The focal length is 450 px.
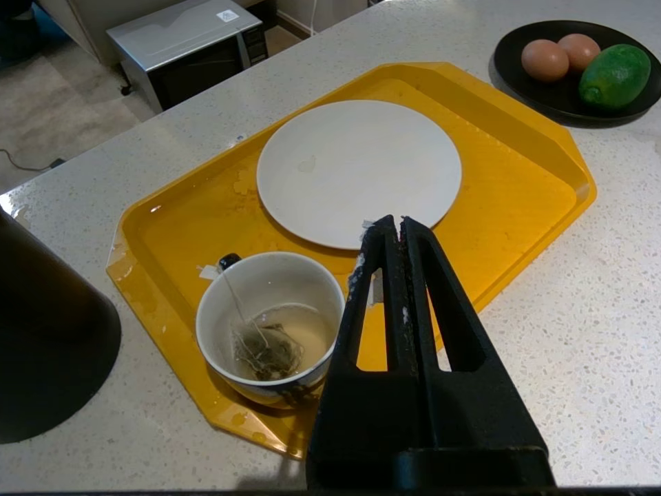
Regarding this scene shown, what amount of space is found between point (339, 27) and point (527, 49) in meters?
0.264

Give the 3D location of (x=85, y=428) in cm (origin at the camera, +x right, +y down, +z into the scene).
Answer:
(-18.3, 13.6, 34.1)

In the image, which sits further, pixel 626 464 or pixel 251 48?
pixel 251 48

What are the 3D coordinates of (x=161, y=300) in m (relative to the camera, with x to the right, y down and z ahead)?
(-0.136, 0.043, 0.369)

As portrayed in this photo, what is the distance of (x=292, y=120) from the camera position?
491 millimetres

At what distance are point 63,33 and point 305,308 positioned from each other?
2.496 metres

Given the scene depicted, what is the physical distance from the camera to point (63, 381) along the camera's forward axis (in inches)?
12.92

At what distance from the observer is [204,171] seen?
469 mm

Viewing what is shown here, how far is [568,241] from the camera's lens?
410 millimetres

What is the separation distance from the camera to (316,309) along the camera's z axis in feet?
1.066

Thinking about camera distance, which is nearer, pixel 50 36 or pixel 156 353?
pixel 156 353

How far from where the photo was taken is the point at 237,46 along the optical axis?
5.814ft

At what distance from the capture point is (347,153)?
47.9cm

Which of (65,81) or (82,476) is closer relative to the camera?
(82,476)

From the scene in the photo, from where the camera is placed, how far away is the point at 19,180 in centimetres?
166.1

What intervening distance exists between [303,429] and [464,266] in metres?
0.198

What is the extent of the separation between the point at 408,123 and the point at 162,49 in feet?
4.876
